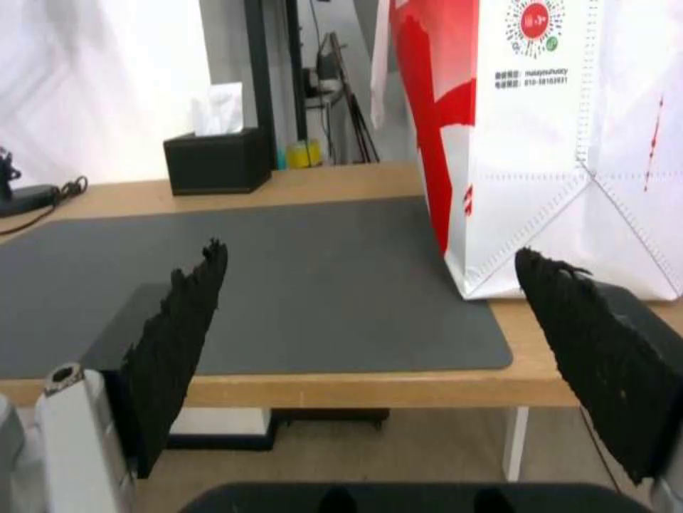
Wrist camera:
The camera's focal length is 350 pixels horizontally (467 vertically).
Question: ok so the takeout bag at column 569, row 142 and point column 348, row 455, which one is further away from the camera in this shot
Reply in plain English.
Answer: Point column 348, row 455, I'd say.

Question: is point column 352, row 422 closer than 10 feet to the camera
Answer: yes

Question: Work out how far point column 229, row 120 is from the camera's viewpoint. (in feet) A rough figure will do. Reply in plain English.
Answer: 3 feet, roughly.

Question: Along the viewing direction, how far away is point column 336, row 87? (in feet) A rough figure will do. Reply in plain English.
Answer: That's 8 feet.

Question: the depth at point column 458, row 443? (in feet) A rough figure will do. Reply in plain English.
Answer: It's roughly 4 feet from the lens.

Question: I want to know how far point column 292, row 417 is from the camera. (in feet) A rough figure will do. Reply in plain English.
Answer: 4 feet or so.

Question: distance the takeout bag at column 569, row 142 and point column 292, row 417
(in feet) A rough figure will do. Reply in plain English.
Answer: They're about 4 feet apart.

